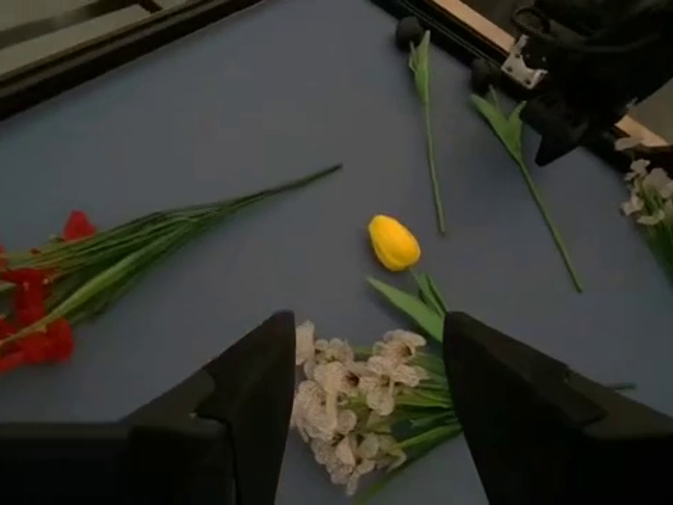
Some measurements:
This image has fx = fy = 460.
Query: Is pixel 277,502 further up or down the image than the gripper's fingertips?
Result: down
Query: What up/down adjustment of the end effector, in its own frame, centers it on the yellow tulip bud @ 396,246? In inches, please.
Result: 2.3 inches down
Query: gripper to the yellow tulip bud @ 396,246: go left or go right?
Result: right
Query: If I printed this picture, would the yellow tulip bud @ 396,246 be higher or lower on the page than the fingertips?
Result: higher
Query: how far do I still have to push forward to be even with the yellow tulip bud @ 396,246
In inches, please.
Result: 9.6 inches
